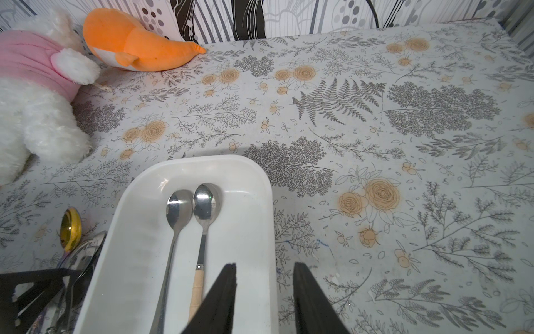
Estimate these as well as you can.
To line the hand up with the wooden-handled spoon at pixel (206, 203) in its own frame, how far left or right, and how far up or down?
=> 7.3 cm to the left and 5.2 cm down
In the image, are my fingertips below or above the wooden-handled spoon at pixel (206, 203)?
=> below
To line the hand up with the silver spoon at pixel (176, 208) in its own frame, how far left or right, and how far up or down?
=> 11.1 cm to the left and 5.8 cm down
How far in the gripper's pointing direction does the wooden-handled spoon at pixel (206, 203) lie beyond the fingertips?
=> 12.5 cm
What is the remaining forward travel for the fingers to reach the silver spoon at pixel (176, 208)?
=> 12.2 cm
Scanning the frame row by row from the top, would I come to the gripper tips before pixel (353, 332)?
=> yes
